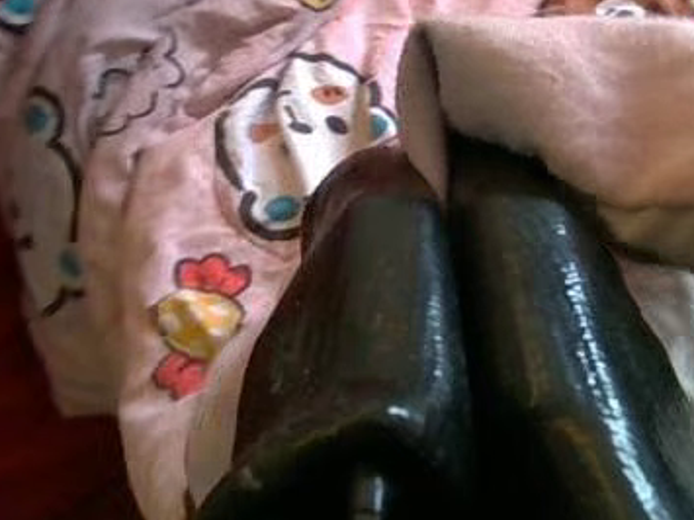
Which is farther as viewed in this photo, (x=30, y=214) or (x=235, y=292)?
(x=30, y=214)

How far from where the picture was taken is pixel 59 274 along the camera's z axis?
74.1cm

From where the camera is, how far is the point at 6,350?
0.861m

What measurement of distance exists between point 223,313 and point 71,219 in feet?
0.773

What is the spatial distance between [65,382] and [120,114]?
29.4 centimetres

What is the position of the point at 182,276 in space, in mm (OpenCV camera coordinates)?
(-122, 11, 589)

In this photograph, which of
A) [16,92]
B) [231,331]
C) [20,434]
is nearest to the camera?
[231,331]

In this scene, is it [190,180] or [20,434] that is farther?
[20,434]

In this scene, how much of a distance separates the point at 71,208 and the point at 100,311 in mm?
96

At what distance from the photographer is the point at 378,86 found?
0.697 meters

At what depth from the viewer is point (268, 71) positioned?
0.716 meters

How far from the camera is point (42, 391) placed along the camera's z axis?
895mm

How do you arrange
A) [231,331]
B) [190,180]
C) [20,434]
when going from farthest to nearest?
[20,434] > [190,180] > [231,331]

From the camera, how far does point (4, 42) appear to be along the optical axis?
28.57 inches

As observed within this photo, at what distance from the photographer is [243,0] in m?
0.724

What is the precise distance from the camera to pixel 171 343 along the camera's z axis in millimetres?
551

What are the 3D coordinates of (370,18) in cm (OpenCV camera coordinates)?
(2.2, -24.0, 75.8)

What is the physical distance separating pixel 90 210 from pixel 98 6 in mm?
194

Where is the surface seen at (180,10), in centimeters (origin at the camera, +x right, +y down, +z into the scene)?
(-15.6, -23.3, 72.3)

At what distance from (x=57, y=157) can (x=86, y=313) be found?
146 mm

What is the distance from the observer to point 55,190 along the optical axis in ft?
2.338

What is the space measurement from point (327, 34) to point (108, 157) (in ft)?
0.760
